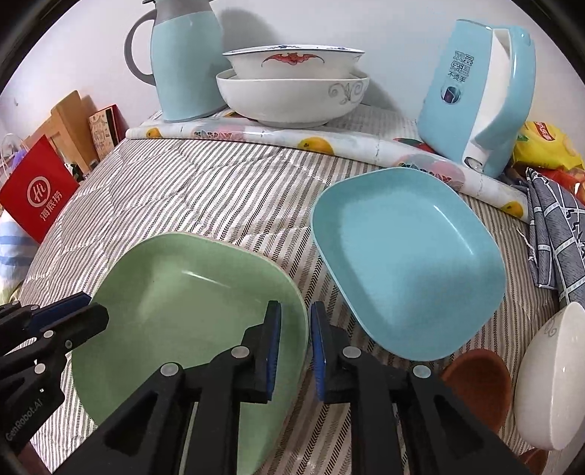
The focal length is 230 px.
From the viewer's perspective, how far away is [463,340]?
0.10 meters

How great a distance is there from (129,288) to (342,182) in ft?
0.59

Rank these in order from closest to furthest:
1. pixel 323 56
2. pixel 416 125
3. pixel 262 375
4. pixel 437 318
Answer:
pixel 262 375 → pixel 437 318 → pixel 323 56 → pixel 416 125

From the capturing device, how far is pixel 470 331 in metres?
0.10

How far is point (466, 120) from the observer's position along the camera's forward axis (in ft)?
0.58

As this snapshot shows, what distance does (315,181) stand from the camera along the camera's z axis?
8.36 inches

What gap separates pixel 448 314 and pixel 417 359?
0.187 ft

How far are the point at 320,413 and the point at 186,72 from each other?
414mm

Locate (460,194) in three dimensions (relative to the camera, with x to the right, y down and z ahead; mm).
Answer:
(188, -52, 204)

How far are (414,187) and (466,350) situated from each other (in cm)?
14.4

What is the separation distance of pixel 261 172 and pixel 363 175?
4.02 inches

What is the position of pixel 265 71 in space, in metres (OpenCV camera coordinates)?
(-0.028, -0.175, 0.194)

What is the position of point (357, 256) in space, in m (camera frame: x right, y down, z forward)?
(0.046, 0.013, 0.158)

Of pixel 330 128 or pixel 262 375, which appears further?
pixel 330 128

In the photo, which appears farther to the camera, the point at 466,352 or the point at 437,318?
the point at 437,318

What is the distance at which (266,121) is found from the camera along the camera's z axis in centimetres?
23.5

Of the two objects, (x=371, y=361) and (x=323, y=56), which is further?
(x=323, y=56)

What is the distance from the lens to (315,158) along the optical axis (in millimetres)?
233

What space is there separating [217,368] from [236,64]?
284 millimetres

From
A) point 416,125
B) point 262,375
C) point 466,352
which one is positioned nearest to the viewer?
point 262,375

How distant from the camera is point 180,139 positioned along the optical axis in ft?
0.93

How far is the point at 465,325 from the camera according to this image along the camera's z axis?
0.358ft

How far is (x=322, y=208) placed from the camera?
0.526 feet
